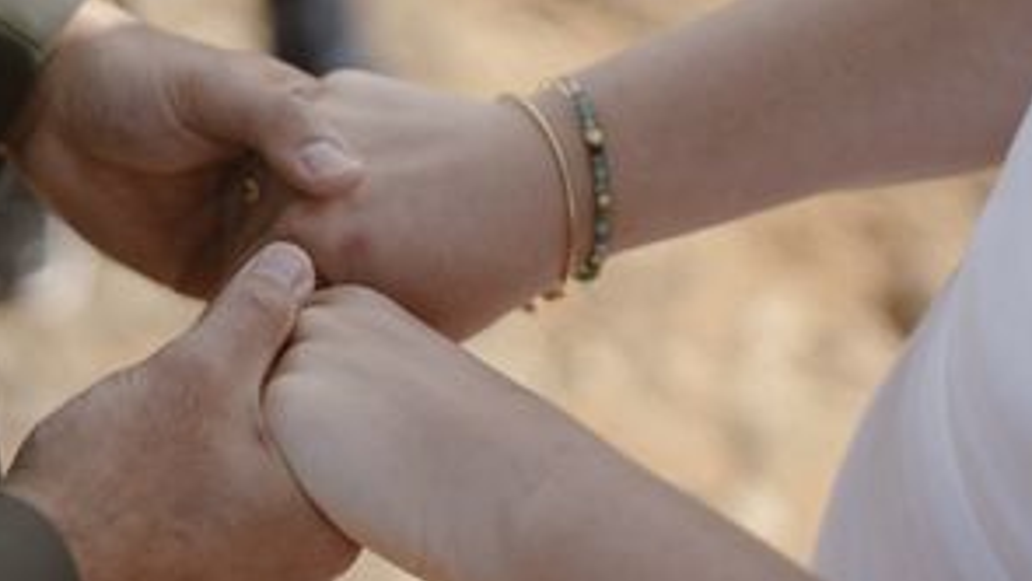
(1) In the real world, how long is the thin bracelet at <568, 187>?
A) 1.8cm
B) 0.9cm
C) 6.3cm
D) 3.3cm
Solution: C) 6.3cm
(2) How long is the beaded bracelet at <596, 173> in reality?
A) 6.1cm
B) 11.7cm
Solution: A) 6.1cm
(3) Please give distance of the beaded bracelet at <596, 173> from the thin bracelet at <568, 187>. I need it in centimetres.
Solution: 1.0cm
